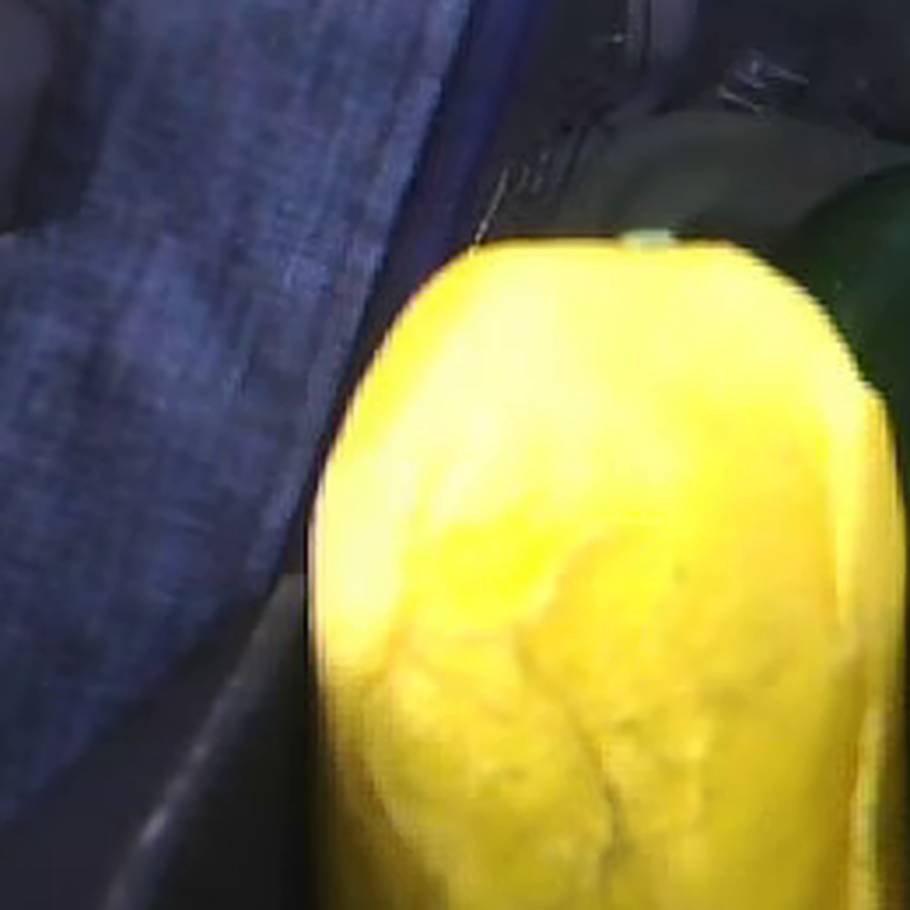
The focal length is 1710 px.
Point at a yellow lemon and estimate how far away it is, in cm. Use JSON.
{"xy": [614, 761], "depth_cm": 9.9}
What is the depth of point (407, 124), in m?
0.15
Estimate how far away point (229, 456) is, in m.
0.15
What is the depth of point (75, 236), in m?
0.15
